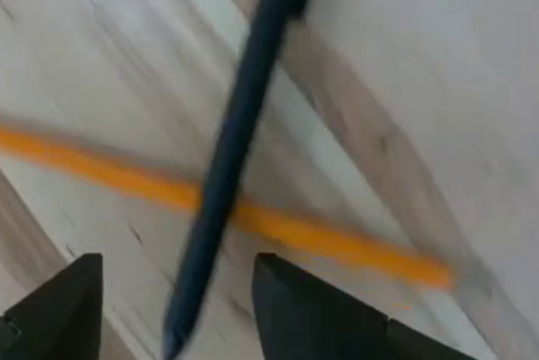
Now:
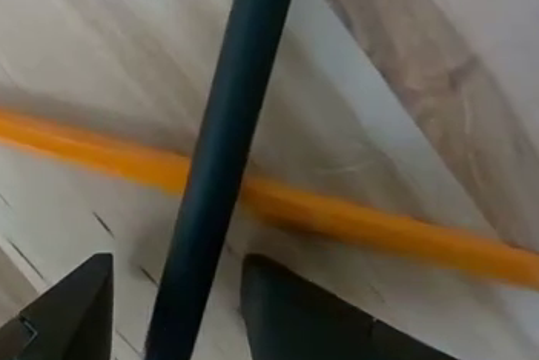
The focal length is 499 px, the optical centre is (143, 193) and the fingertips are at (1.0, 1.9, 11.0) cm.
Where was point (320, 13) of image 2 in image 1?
[291, 93]
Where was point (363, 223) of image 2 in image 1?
[320, 235]
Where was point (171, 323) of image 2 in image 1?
[180, 305]
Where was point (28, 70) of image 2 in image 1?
[89, 122]
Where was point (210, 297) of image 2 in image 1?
[211, 290]
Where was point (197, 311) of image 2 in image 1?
[198, 296]
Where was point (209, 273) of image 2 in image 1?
[208, 268]
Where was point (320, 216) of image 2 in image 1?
[289, 229]
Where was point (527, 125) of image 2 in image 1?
[434, 175]
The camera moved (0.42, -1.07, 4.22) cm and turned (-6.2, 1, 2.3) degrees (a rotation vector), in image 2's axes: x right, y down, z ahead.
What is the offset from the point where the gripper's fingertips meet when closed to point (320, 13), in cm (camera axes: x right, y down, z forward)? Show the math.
In image 1: (291, 93)
Lens distortion: small
With the camera's turn undone = (291, 93) rotated by (6.2, -1, -2.3) degrees = (280, 30)
Shift in x = 280 - 320 = -40 px
Pixels from centre = 280 - 143 = 137 px
Depth = (focal length × move right - pixels from centre × move ahead) / shift = (499 × 0.42 - 137 × 4.22) / (-40) = (209.58 - 578.14) / (-40) = -368.56 / (-40) = 9.2 cm
Right of the camera = (x - centre x) × depth / focal length = (320 - 143) × 9.2 / 499 = 3.3 cm
Down from the camera = (y - centre y) × depth / focal length = (13 - 193) × 9.2 / 499 = -3.3 cm
Offset = (right, down, depth) - fingertips = (3.3, -3.3, 9.2) - (1.0, 1.9, 11.0) = (2.3, -5.2, -1.8) cm
If I closed now, would that point be between the fingertips? no
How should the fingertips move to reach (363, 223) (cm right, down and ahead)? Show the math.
In image 1: (320, 235)
Lens distortion: small
With the camera's turn undone = (320, 235) rotated by (6.2, -1, -2.3) degrees = (310, 174)
Shift in x = 310 - 363 = -53 px
Pixels from centre = 310 - 143 = 167 px
Depth = (focal length × move right - pixels from centre × move ahead) / shift = (499 × 0.42 - 167 × 4.22) / (-53) = (209.58 - 704.74) / (-53) = -495.16 / (-53) = 9.3 cm
Right of the camera = (x - centre x) × depth / focal length = (363 - 143) × 9.3 / 499 = 4.1 cm
Down from the camera = (y - centre y) × depth / focal length = (223 - 193) × 9.3 / 499 = 0.6 cm
Offset = (right, down, depth) - fingertips = (4.1, 0.6, 9.3) - (1.0, 1.9, 11.0) = (3.1, -1.3, -1.7) cm
If I closed now, would that point be between the fingertips? maybe
